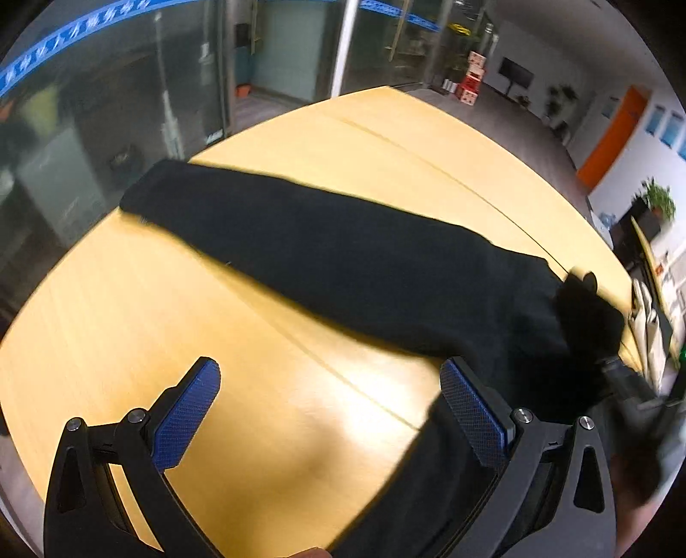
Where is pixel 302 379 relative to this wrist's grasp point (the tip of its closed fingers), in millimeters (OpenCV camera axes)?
(-26, 48, 87)

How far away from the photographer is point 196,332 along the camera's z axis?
220 mm

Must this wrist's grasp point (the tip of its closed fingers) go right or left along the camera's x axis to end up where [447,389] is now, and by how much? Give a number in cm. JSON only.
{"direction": "right", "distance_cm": 5.1}

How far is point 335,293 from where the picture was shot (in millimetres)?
257

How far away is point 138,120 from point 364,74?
2079 mm

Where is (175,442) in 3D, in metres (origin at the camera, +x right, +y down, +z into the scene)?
(-0.053, 0.054, 0.066)

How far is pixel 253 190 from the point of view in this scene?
1.027 feet

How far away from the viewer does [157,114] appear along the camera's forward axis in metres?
0.949

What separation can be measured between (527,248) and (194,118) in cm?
161.8

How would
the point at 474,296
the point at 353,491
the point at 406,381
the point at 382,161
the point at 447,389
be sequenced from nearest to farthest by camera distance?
the point at 447,389, the point at 353,491, the point at 406,381, the point at 474,296, the point at 382,161

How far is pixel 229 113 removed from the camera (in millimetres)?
1237

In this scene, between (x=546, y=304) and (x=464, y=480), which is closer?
(x=464, y=480)

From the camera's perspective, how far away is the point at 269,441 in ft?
0.605

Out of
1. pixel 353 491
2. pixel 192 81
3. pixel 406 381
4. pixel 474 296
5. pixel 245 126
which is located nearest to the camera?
pixel 353 491

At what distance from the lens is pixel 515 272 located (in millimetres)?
315

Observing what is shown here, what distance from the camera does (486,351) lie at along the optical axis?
9.73 inches

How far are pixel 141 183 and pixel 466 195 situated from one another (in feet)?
1.688

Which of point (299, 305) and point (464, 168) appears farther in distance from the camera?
point (464, 168)

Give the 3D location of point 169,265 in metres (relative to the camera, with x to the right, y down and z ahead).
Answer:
(-0.179, -0.020, 0.251)

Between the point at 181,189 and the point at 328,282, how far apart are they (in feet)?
0.761

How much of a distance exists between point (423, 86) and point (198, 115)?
3.635 metres

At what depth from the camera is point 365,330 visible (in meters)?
0.239

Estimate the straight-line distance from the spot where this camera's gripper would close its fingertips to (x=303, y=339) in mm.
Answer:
109

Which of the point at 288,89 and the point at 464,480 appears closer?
the point at 464,480

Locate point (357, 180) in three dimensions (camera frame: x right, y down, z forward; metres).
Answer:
(0.035, -0.148, 0.365)

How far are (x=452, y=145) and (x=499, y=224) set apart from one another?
25.3 centimetres

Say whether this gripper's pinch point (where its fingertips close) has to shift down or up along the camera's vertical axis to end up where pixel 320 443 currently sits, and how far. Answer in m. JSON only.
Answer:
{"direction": "down", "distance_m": 0.097}
